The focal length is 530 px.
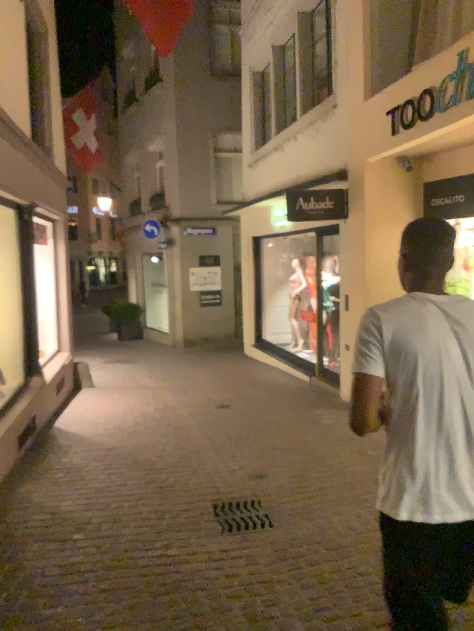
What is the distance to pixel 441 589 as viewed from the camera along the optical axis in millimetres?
1730

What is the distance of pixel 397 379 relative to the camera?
1.52 m

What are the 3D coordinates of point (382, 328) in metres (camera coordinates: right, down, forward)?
(0.42, 0.06, 1.53)

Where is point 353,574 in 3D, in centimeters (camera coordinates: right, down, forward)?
(62, 142, 284)

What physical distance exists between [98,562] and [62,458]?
1881 millimetres

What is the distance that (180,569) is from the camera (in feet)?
9.62

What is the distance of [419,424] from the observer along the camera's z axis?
1503 millimetres

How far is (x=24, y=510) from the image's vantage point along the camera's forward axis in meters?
3.69

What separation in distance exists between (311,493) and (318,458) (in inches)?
28.1

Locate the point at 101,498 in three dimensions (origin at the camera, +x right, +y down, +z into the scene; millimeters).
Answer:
(-989, 1392, 3902)

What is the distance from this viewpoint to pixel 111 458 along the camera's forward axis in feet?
15.5

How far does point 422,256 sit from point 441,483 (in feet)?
2.18

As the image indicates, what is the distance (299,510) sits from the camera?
3.65 m

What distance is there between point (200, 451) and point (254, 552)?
5.98ft

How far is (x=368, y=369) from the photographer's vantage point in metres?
1.56

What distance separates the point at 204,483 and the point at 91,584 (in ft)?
4.85

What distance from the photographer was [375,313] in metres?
1.56
